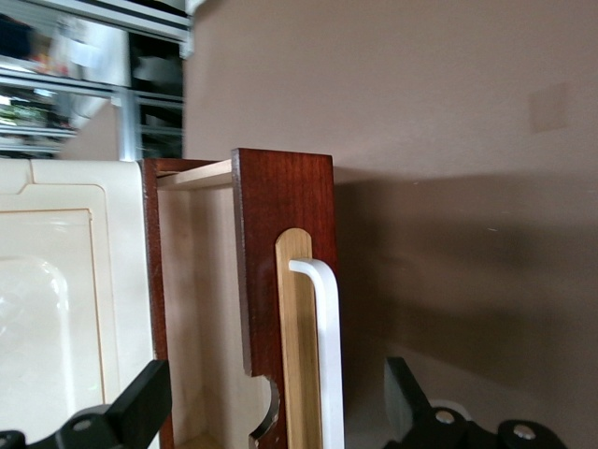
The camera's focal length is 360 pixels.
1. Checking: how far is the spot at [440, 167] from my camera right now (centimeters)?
30.5 centimeters
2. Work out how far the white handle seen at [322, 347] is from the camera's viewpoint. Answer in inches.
8.5 inches
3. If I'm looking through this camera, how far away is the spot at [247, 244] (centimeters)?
21.6 centimeters
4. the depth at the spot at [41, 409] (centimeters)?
27.4 centimeters
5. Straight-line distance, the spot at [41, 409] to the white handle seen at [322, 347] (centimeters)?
22.8 centimeters
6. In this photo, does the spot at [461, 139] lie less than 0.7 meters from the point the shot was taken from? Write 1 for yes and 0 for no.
1
